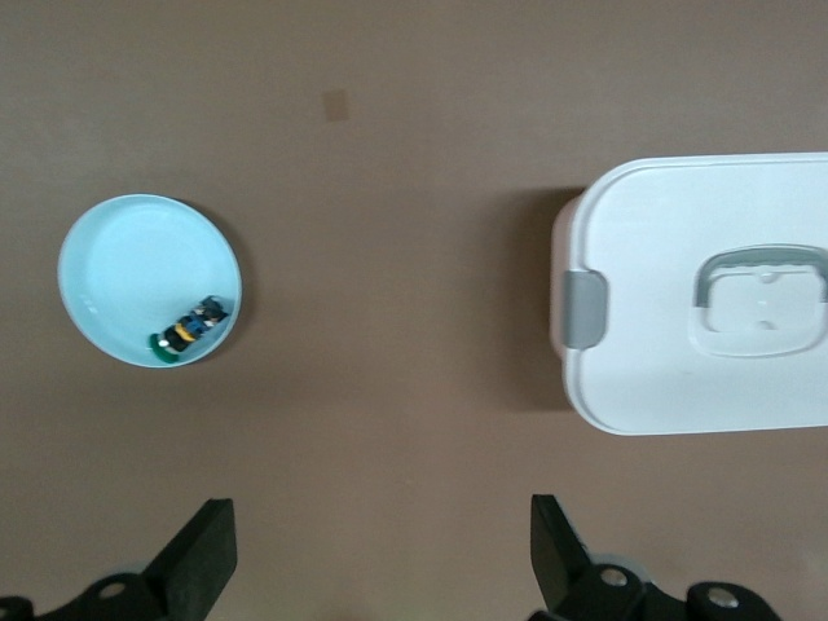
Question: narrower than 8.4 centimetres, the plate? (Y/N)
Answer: N

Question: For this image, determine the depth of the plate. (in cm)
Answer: ~53.5 centimetres

